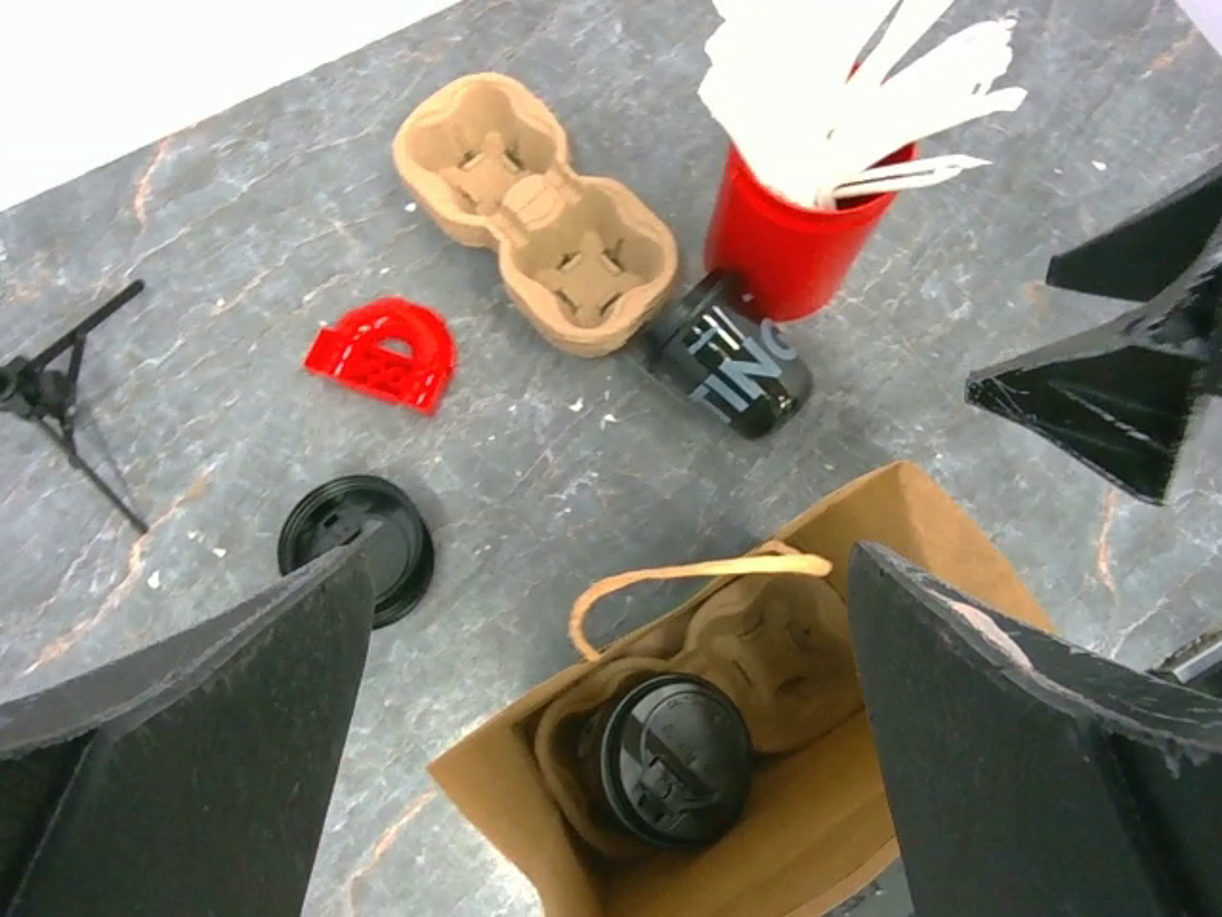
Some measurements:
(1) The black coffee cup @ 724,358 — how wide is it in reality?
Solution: 7.2 cm
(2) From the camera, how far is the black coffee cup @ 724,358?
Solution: 52.4 cm
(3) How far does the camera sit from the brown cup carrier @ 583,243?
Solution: 58.5 cm
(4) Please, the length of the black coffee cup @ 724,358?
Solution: 10.4 cm
